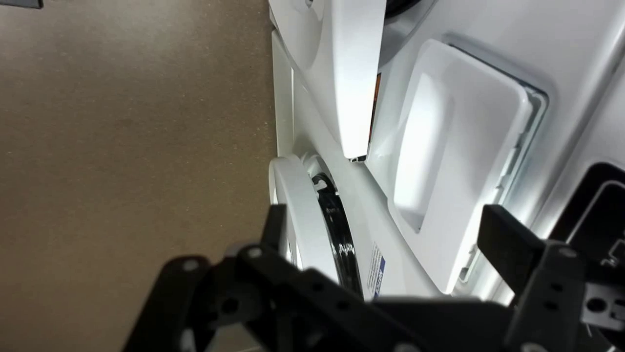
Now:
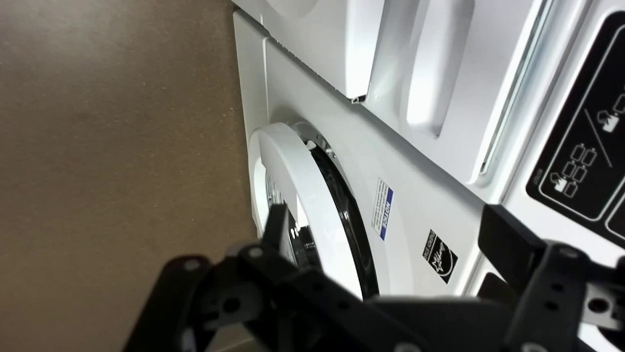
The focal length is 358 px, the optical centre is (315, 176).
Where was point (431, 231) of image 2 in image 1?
hidden
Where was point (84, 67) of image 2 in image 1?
[130, 77]
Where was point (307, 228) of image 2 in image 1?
hidden
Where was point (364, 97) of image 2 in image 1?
[364, 157]
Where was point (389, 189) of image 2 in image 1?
[382, 258]
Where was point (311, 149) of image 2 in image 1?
[320, 190]
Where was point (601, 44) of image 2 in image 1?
[584, 193]
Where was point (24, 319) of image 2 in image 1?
[64, 300]
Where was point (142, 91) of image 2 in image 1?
[181, 102]
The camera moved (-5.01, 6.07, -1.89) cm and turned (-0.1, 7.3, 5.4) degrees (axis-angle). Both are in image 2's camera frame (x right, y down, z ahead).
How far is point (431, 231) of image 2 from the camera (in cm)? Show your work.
Same point in image 1: hidden, so can't triangulate
Depth ≈ 32.2 cm
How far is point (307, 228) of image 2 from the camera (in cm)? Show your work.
Same point in image 1: hidden, so can't triangulate
Depth ≈ 46.0 cm
